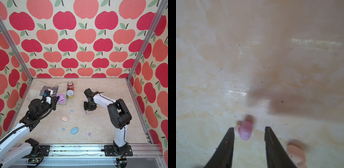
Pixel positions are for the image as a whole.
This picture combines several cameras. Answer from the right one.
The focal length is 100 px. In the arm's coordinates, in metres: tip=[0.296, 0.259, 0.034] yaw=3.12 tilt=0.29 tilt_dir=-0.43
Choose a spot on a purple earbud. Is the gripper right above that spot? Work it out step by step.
Purple earbud: pixel (245, 132)
Where the gripper would land: (254, 116)
Gap right in the picture ≈ -0.008 m
Gap up in the picture ≈ -0.012 m
Picture right, in the arm's axes = (cos(yaw), sin(yaw)) = (cos(3.12), sin(3.12)) = (-1.000, 0.022)
Picture up, in the arm's axes = (-sin(yaw), cos(yaw)) = (-0.022, -1.000)
Move = gap right × picture right + gap up × picture up = -0.008 × (-1.000, 0.022) + (-0.012) × (-0.022, -1.000) = (0.008, 0.012) m
Goal = tip + move = (0.296, 0.259) + (0.008, 0.012) = (0.304, 0.271) m
Length of the move = √(0.008² + 0.012²) = 0.014 m
Lined up (within 0.02 m)? 0.014 < 0.02, so yes
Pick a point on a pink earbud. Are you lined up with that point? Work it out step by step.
Pink earbud: pixel (296, 153)
Where the gripper would land: (254, 116)
Gap right in the picture ≈ 0.050 m
Gap up in the picture ≈ -0.030 m
Picture right, in the arm's axes = (cos(yaw), sin(yaw)) = (cos(3.12), sin(3.12)) = (-1.000, 0.022)
Picture up, in the arm's axes = (-sin(yaw), cos(yaw)) = (-0.022, -1.000)
Move = gap right × picture right + gap up × picture up = 0.050 × (-1.000, 0.022) + (-0.030) × (-0.022, -1.000) = (-0.049, 0.031) m
Goal = tip + move = (0.296, 0.259) + (-0.049, 0.031) = (0.247, 0.290) m
Length of the move = √((-0.049)² + 0.031²) = 0.058 m
Lined up (within 0.02 m)? 0.058 ≥ 0.02, so no
